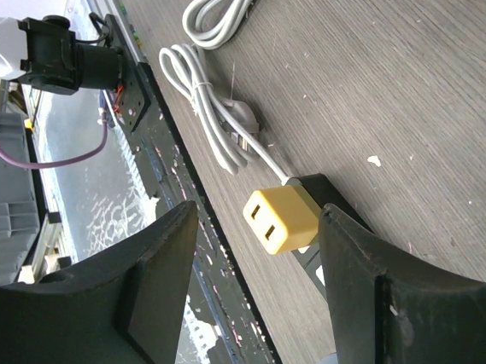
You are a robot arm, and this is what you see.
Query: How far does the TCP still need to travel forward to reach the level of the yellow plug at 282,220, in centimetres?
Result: approx. 4.0 cm
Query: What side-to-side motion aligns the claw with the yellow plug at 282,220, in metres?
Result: right 0.015 m
